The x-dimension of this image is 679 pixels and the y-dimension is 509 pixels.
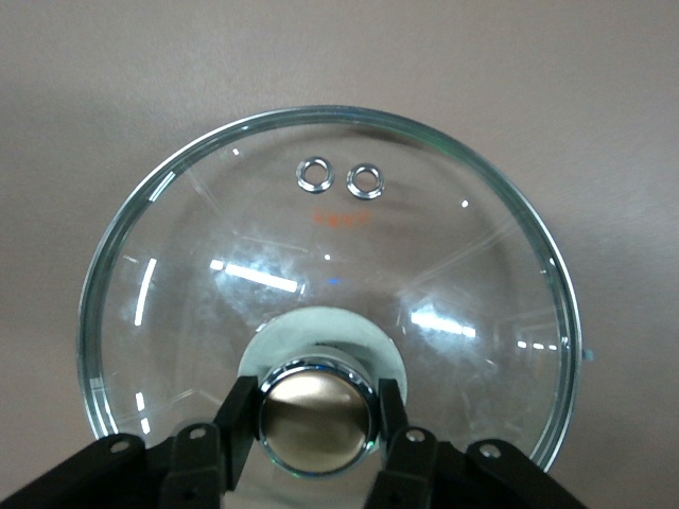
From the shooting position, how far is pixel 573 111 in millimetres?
206

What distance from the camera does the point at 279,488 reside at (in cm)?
25.6

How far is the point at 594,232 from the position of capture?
0.22m

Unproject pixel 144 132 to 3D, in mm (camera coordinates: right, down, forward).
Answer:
(-109, -70, 224)

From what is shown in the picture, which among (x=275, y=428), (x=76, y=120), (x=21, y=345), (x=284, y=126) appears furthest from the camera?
(x=21, y=345)

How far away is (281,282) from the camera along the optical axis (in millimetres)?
217

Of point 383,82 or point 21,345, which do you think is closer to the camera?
point 383,82

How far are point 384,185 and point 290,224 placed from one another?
5.3 cm

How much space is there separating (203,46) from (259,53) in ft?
0.10

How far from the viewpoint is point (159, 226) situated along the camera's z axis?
20.7 centimetres

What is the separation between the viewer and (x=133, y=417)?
0.22 m

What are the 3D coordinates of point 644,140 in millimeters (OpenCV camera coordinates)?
(153, -60, 206)

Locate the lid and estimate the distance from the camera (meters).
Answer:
[330, 244], 0.218 meters

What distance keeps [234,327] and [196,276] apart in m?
0.03

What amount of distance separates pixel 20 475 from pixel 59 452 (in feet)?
0.12

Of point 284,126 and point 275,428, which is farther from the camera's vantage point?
point 284,126

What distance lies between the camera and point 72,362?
0.841 feet

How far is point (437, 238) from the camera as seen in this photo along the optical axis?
21.6 cm
